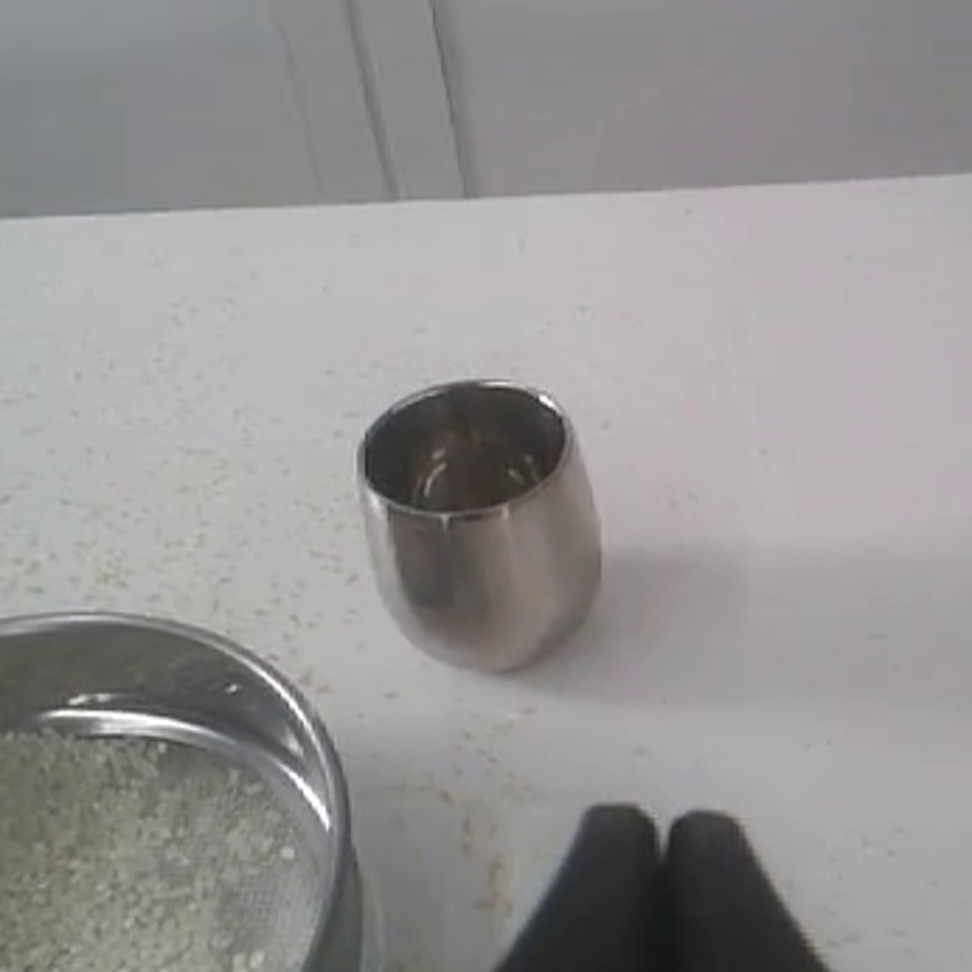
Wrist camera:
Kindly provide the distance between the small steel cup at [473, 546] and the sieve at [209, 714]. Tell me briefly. 10.4 cm or so.
